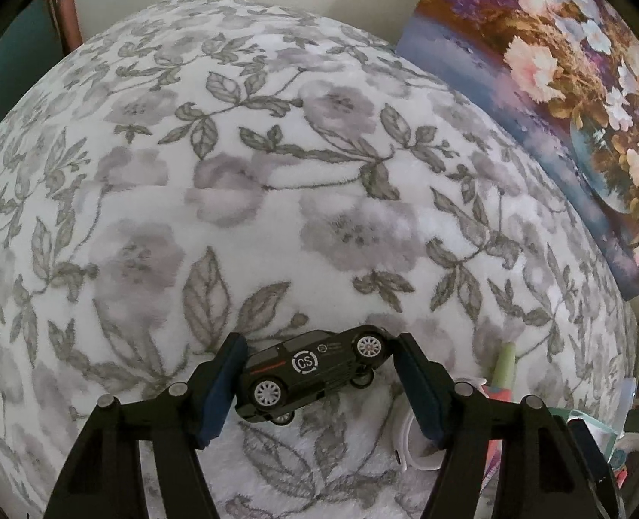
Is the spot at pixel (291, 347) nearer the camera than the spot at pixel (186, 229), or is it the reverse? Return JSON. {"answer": "spot at pixel (291, 347)"}
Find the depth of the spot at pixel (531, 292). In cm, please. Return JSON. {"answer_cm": 16.4}
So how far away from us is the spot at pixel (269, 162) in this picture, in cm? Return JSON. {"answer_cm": 15.4}
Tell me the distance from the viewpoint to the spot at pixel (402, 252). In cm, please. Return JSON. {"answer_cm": 15.2}
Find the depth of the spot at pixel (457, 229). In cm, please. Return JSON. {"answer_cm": 16.5}
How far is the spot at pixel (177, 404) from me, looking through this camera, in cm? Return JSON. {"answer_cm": 6.0}
